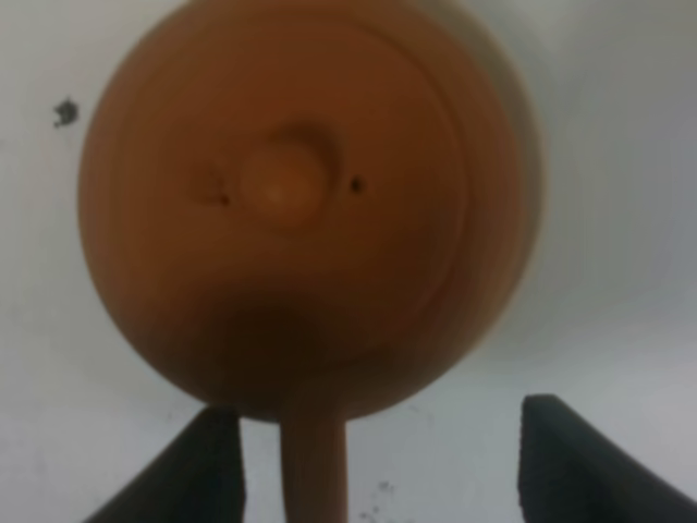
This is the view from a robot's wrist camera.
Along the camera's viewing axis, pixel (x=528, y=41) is 17.1 cm out.
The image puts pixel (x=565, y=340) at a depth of 17.6 cm.
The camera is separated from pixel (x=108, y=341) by 17.8 cm.
